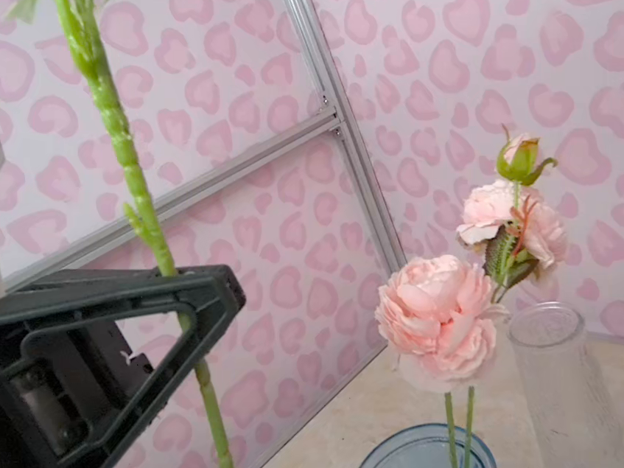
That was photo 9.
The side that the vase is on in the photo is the right.
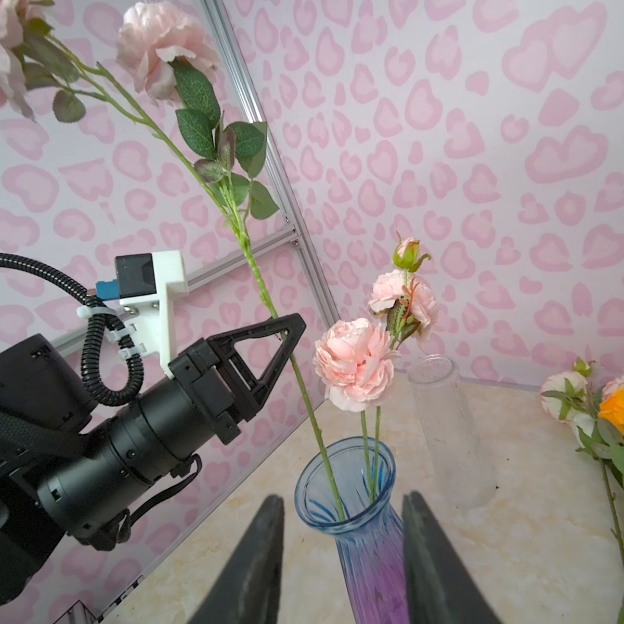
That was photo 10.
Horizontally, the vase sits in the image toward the right.
